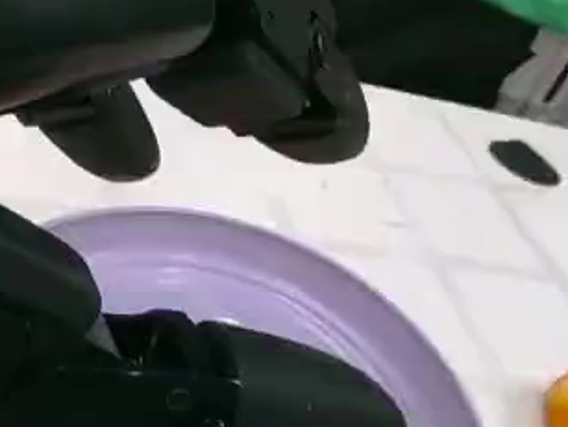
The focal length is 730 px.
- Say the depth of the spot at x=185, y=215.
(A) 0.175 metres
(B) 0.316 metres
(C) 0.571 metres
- (B) 0.316 metres
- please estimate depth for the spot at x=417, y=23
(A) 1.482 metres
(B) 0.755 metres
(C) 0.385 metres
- (B) 0.755 metres
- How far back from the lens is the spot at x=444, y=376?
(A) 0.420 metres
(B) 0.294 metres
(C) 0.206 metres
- (B) 0.294 metres
